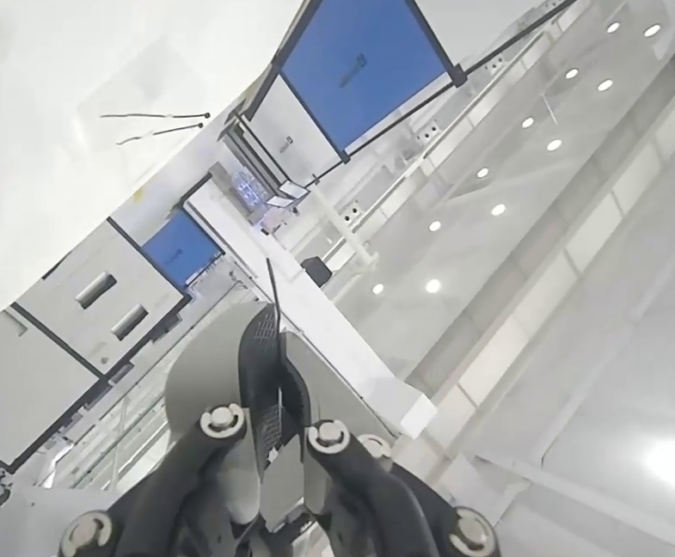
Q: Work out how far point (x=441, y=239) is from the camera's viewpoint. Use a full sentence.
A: The estimated depth of point (x=441, y=239) from the camera is 17.0 feet.
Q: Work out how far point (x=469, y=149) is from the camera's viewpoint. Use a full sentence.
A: The estimated depth of point (x=469, y=149) from the camera is 18.1 feet.
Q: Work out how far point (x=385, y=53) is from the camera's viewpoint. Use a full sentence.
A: The estimated depth of point (x=385, y=53) from the camera is 8.5 feet.
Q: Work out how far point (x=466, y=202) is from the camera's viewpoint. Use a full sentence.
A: The estimated depth of point (x=466, y=202) from the camera is 17.9 feet.
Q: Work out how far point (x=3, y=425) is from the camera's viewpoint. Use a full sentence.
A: The estimated depth of point (x=3, y=425) from the camera is 2.7 feet.
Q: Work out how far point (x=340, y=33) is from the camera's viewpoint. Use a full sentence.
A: The estimated depth of point (x=340, y=33) from the camera is 8.7 feet.
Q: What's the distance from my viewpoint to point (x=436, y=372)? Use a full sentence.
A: The depth of point (x=436, y=372) is 13.1 feet.
